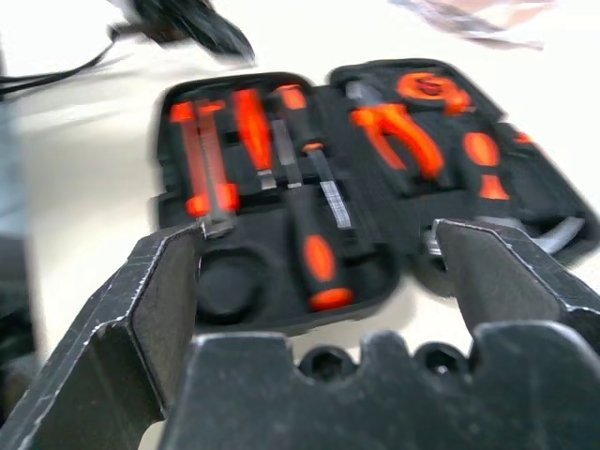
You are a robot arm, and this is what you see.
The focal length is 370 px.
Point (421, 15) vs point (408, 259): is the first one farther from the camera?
yes

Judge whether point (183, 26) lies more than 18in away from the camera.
no

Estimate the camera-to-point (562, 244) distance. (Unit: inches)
9.3in

